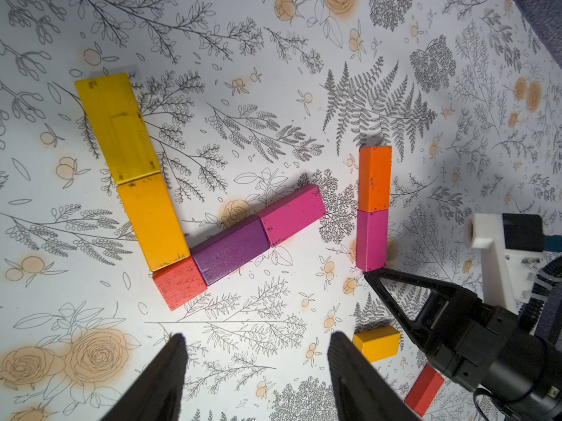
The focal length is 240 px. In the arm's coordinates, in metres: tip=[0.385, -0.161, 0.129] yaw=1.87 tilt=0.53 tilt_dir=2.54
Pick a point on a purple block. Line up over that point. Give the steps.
Purple block: at (222, 253)
Going straight down, the gripper lands at: (203, 262)
Error right in the picture ≈ 0.014 m
Error up in the picture ≈ 0.004 m
Picture right, in the arm's axes = (cos(yaw), sin(yaw)) = (cos(1.87), sin(1.87)) = (-0.295, 0.956)
Picture up, in the arm's axes = (-sin(yaw), cos(yaw)) = (-0.956, -0.295)
Move = error right × picture right + error up × picture up = 0.014 × (-0.295, 0.956) + 0.004 × (-0.956, -0.295) = (-0.008, 0.012) m
Target = tip + move = (0.385, -0.161) + (-0.008, 0.012) = (0.377, -0.149) m
Distance to move = √((-0.008)² + 0.012²) = 0.014 m
Lined up already (within 0.02 m)? 0.014 < 0.02, so yes
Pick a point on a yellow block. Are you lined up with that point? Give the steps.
Yellow block: at (144, 195)
Going straight down, the gripper lands at: (203, 262)
Error right in the picture ≈ -0.038 m
Error up in the picture ≈ 0.049 m
Picture right, in the arm's axes = (cos(yaw), sin(yaw)) = (cos(1.87), sin(1.87)) = (-0.295, 0.956)
Picture up, in the arm's axes = (-sin(yaw), cos(yaw)) = (-0.956, -0.295)
Move = error right × picture right + error up × picture up = -0.038 × (-0.295, 0.956) + 0.049 × (-0.956, -0.295) = (-0.036, -0.051) m
Target = tip + move = (0.385, -0.161) + (-0.036, -0.051) = (0.349, -0.212) m
Distance to move = √((-0.036)² + (-0.051)²) = 0.062 m
Lined up (within 0.02 m)? 0.062 ≥ 0.02, so no
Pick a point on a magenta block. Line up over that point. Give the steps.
Magenta block: at (297, 209)
Going straight down, the gripper lands at: (203, 262)
Error right in the picture ≈ 0.081 m
Error up in the picture ≈ 0.033 m
Picture right, in the arm's axes = (cos(yaw), sin(yaw)) = (cos(1.87), sin(1.87)) = (-0.295, 0.956)
Picture up, in the arm's axes = (-sin(yaw), cos(yaw)) = (-0.956, -0.295)
Move = error right × picture right + error up × picture up = 0.081 × (-0.295, 0.956) + 0.033 × (-0.956, -0.295) = (-0.055, 0.068) m
Target = tip + move = (0.385, -0.161) + (-0.055, 0.068) = (0.330, -0.093) m
Distance to move = √((-0.055)² + 0.068²) = 0.087 m
Lined up already (within 0.02 m)? 0.087 ≥ 0.02, so no
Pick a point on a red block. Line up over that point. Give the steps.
Red block: at (423, 392)
Going straight down, the gripper lands at: (203, 262)
Error right in the picture ≈ 0.297 m
Error up in the picture ≈ -0.225 m
Picture right, in the arm's axes = (cos(yaw), sin(yaw)) = (cos(1.87), sin(1.87)) = (-0.295, 0.956)
Picture up, in the arm's axes = (-sin(yaw), cos(yaw)) = (-0.956, -0.295)
Move = error right × picture right + error up × picture up = 0.297 × (-0.295, 0.956) + (-0.225) × (-0.956, -0.295) = (0.127, 0.350) m
Target = tip + move = (0.385, -0.161) + (0.127, 0.350) = (0.512, 0.189) m
Distance to move = √(0.127² + 0.350²) = 0.372 m
Lined up already (within 0.02 m)? 0.372 ≥ 0.02, so no
